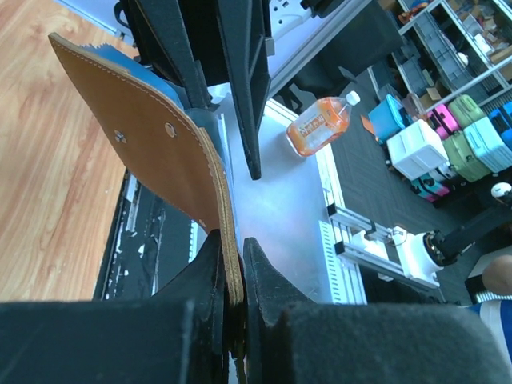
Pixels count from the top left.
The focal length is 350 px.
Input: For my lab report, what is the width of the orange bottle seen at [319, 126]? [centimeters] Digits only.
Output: 10.2
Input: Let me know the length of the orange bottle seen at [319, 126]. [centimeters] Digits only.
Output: 20.0
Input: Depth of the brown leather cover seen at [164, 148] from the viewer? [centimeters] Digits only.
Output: 13.3
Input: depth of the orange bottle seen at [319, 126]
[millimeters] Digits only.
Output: 856
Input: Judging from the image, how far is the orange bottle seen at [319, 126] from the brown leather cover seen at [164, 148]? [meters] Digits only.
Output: 0.774
